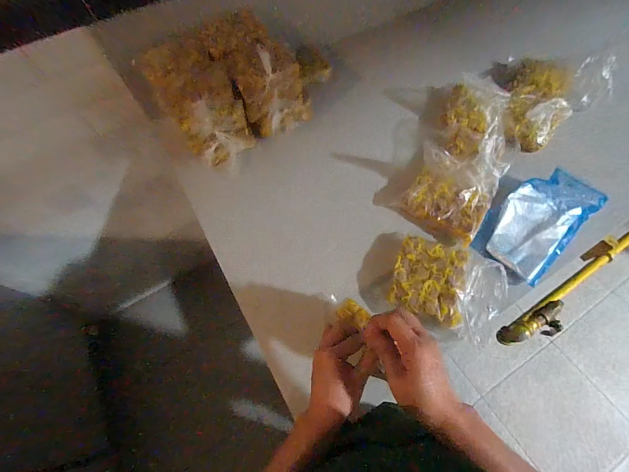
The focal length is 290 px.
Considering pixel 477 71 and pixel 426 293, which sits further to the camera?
pixel 477 71

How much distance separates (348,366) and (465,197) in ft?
1.325

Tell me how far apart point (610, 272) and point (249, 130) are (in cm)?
157.9

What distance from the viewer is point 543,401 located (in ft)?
3.683

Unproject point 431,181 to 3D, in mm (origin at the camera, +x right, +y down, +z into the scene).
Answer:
(238, -110, 599)

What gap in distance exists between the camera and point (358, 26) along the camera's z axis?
0.852m

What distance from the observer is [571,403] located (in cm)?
111.3

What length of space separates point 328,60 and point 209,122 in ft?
1.607

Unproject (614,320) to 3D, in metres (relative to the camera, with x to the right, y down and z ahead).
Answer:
(1.240, 0.350, 1.217)

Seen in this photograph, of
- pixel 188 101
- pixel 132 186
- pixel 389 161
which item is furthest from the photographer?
pixel 132 186

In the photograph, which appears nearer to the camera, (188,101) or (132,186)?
(188,101)

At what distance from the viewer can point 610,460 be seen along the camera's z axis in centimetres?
102.5

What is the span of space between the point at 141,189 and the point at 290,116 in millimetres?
646

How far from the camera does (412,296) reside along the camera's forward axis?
50.3 centimetres

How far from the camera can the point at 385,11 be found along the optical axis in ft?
2.733

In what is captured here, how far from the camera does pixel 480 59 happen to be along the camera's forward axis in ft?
2.735

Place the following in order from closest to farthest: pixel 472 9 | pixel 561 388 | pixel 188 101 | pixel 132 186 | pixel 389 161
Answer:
1. pixel 188 101
2. pixel 389 161
3. pixel 472 9
4. pixel 132 186
5. pixel 561 388

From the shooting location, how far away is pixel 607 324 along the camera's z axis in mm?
1214

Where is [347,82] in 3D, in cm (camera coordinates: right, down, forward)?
(10.2, -48.1, 92.4)

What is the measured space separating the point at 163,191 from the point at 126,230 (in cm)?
18.5

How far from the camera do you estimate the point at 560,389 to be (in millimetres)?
1135

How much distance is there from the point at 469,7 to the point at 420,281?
0.776 m
